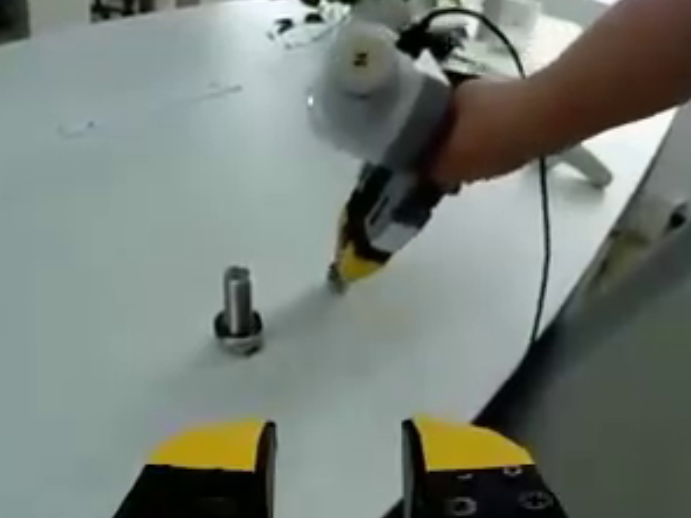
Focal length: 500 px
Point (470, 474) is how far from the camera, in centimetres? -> 9 centimetres from the camera.
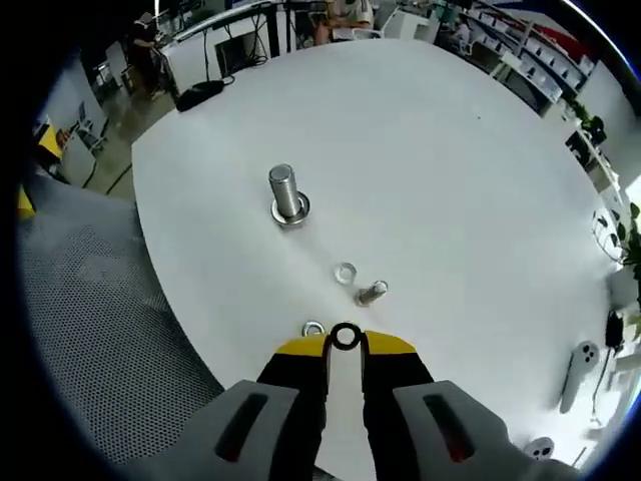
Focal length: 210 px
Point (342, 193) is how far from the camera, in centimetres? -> 22 centimetres from the camera.
